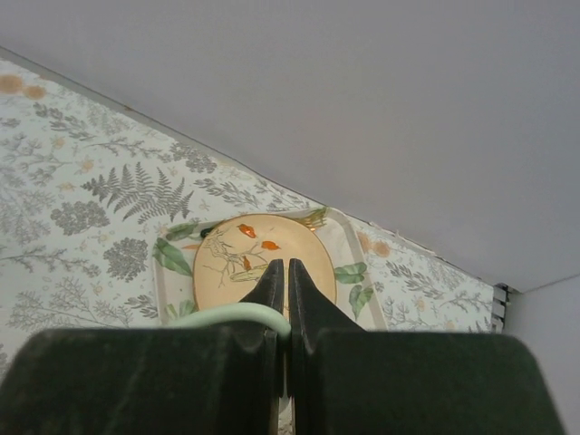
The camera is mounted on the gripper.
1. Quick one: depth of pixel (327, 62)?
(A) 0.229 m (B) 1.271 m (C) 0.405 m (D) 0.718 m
C
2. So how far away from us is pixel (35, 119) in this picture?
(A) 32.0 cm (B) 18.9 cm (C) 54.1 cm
C
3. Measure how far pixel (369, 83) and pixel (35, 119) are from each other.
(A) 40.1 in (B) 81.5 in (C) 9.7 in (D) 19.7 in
D
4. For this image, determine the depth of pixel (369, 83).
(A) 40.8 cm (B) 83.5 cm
A
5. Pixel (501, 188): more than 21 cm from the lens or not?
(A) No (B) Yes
B
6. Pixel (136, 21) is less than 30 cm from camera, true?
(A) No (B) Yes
A
